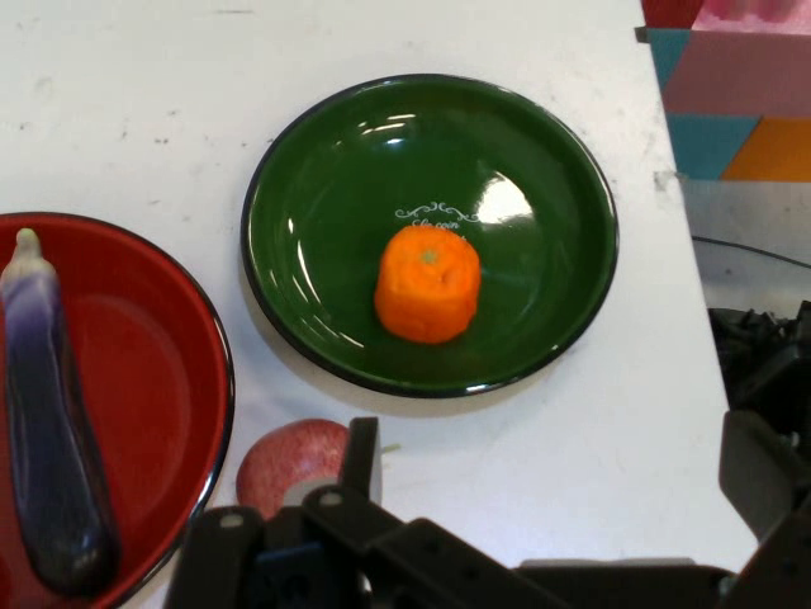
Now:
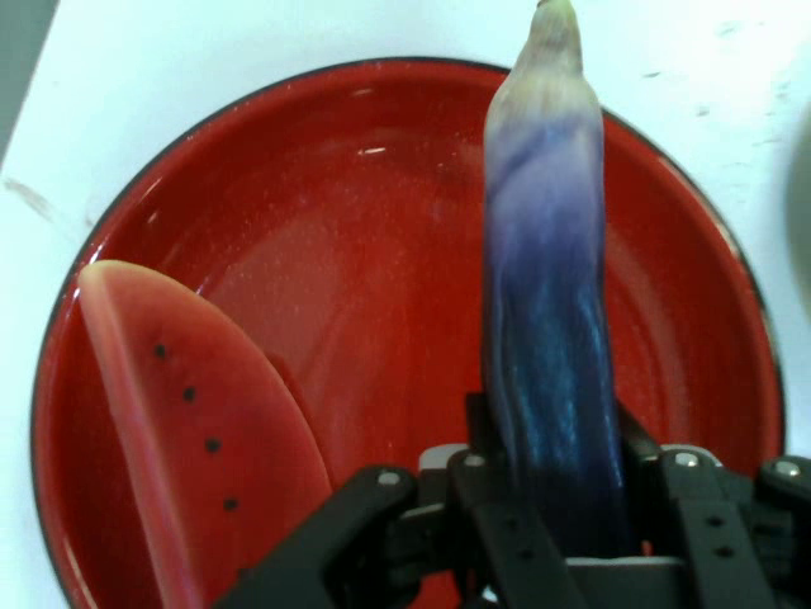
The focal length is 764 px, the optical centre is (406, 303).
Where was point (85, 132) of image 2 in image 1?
out of view
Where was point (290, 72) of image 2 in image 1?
out of view
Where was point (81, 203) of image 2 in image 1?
out of view
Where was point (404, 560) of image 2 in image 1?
out of view
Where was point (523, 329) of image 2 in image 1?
out of view
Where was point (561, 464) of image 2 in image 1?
out of view
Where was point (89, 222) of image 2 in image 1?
out of view
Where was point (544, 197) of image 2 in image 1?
out of view
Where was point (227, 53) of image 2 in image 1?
out of view
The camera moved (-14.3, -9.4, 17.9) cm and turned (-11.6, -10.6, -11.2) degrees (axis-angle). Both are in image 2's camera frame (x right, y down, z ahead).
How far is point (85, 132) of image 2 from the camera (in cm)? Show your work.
Same point in image 1: out of view, so can't triangulate
Estimated depth ≈ 32.4 cm
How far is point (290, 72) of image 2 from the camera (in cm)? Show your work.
Same point in image 1: out of view, so can't triangulate
Estimated depth ≈ 32.4 cm
